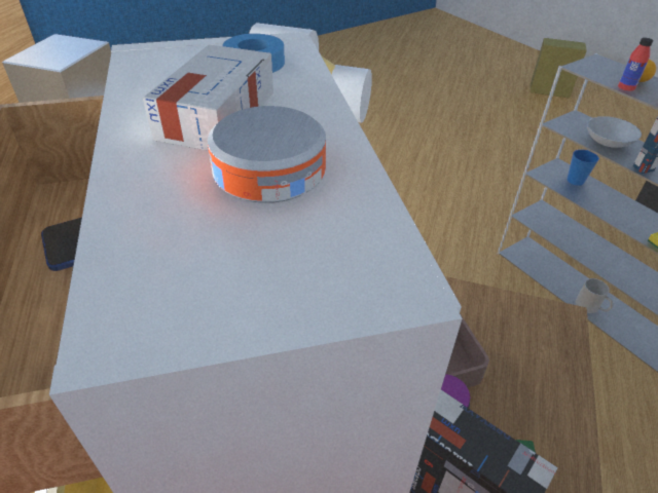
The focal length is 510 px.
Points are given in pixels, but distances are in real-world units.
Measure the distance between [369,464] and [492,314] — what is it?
2.488ft

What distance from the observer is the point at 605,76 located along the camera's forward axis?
1.52m

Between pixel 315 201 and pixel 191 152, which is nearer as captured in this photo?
pixel 315 201

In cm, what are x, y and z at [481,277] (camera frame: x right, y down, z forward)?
(59.5, 12.2, 199.5)

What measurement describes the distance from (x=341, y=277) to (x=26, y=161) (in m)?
0.47

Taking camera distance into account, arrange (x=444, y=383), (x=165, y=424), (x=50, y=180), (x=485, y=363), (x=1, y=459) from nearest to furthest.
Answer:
(x=165, y=424), (x=1, y=459), (x=50, y=180), (x=444, y=383), (x=485, y=363)

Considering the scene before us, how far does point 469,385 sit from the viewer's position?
945 mm

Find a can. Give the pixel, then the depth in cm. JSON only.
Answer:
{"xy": [267, 153], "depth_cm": 34.6}

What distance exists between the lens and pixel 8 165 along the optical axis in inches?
21.33

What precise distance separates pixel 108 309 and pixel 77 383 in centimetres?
4.8

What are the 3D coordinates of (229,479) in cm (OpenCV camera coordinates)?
(-6.8, 16.0, 35.2)

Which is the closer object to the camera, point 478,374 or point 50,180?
point 50,180

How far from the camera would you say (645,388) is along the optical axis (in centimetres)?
164.3

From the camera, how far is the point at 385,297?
29.9 cm

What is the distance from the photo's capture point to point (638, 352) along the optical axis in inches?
68.46

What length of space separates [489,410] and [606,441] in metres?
0.84

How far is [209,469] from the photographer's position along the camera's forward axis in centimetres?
33.6

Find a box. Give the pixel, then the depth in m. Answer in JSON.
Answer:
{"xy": [208, 93], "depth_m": 0.400}

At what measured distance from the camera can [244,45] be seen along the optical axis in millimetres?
536
